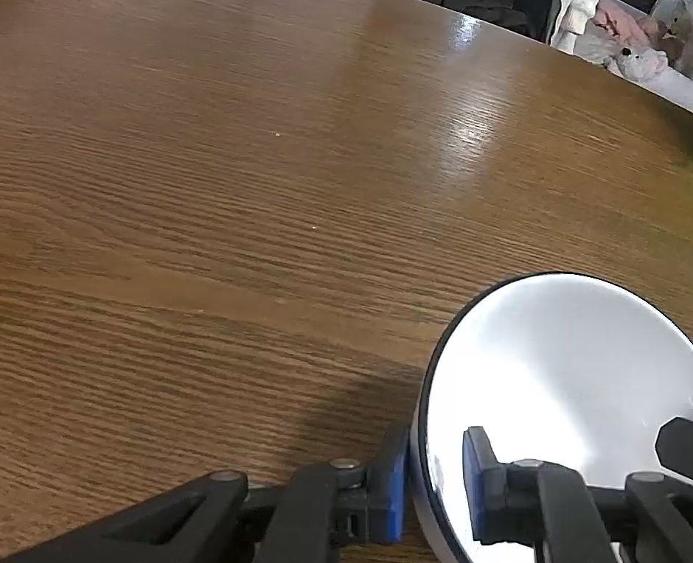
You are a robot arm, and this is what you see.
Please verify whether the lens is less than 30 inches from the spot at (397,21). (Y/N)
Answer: Y.
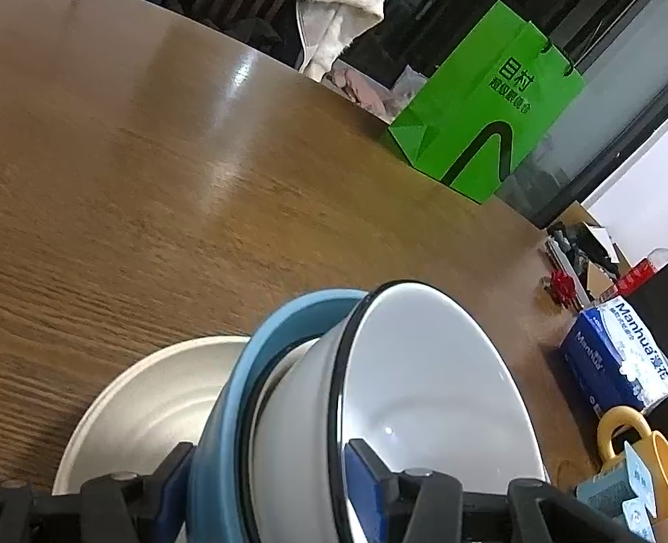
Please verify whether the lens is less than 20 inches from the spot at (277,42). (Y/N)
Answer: N.
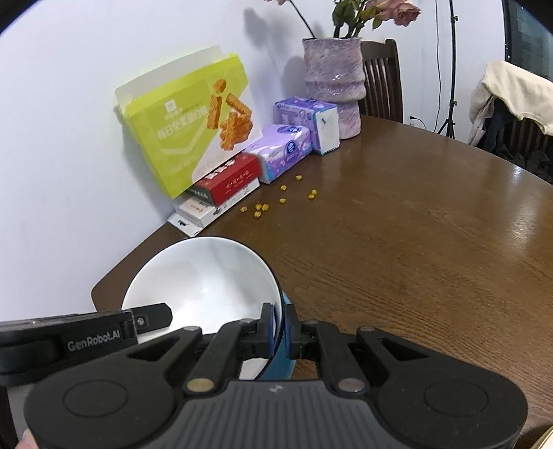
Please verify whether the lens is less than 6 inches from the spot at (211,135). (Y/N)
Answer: N.
